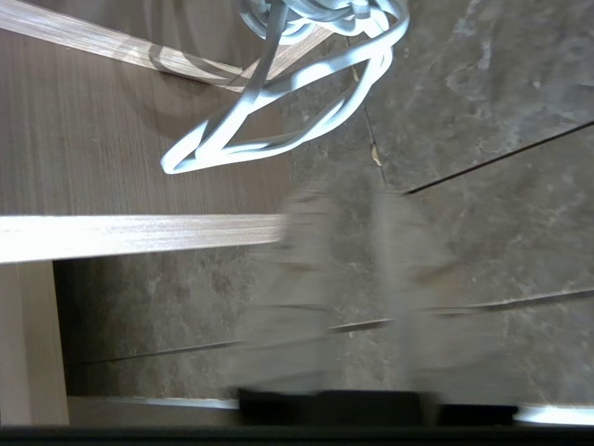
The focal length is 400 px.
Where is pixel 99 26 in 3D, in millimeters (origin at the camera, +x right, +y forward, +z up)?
(-81, 169, 81)

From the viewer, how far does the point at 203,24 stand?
0.663 ft

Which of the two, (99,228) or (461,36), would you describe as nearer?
(99,228)

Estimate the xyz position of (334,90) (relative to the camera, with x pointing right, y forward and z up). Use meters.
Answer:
(0.030, 0.319, 0.106)

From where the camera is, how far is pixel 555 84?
202mm

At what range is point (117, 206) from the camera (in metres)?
0.170

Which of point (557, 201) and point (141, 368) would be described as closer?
point (557, 201)

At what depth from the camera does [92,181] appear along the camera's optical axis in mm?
167

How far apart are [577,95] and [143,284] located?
540 mm

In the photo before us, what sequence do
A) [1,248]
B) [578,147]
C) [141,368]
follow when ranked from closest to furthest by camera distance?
[1,248] → [578,147] → [141,368]

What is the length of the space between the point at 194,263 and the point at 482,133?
35.0 centimetres

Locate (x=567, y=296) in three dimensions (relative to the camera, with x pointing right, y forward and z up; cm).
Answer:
(14.5, 20.5, -4.0)

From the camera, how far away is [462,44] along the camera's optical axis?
236 millimetres

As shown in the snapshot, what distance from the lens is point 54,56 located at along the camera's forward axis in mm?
170

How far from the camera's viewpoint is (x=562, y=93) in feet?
0.658

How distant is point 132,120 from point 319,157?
17.4 cm

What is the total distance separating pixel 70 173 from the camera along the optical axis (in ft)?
0.534

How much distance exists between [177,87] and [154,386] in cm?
47.7

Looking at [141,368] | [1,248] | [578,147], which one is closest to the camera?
[1,248]

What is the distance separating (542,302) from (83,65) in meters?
0.258

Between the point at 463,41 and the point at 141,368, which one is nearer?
the point at 463,41

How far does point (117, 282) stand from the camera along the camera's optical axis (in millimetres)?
630
